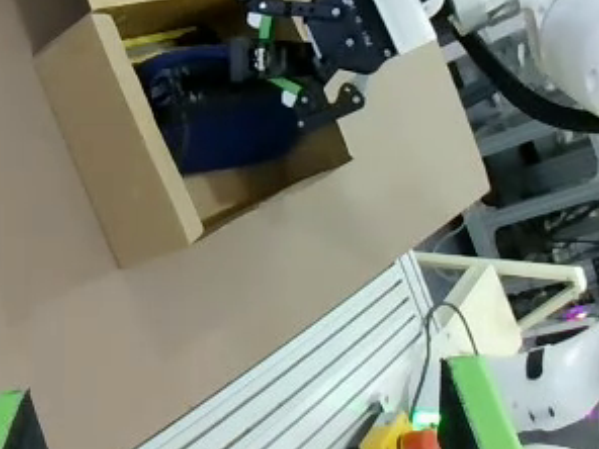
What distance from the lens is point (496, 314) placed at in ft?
4.794

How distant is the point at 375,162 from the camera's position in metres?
0.879

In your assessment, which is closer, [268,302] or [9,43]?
[9,43]

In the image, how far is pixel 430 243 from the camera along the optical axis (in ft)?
8.639

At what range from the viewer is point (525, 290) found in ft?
5.462

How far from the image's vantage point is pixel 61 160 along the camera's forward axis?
53.9 cm

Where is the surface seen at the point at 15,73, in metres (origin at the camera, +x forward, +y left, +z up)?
(0.522, 0.216, 0.114)

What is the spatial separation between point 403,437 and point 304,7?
0.585m

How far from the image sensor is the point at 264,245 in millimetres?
695

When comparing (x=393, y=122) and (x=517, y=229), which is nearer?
(x=393, y=122)

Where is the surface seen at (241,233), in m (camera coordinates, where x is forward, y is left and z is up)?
(0.676, 0.053, -0.009)

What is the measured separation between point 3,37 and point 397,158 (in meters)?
0.540

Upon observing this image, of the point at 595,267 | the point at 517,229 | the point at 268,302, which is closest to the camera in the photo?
the point at 268,302

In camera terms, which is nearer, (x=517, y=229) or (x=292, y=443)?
(x=292, y=443)

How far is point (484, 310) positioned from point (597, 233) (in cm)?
140.5

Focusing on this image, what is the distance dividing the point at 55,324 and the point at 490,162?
8.462 ft

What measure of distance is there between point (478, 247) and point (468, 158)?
5.789 ft

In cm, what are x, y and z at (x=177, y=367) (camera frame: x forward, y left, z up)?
(58.3, 9.8, -11.6)

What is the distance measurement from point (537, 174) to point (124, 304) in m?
2.461

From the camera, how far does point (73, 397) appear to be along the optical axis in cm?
50.3

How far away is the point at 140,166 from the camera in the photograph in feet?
1.669

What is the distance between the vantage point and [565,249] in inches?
107.23

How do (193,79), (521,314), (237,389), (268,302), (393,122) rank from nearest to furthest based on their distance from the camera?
(193,79)
(268,302)
(237,389)
(393,122)
(521,314)
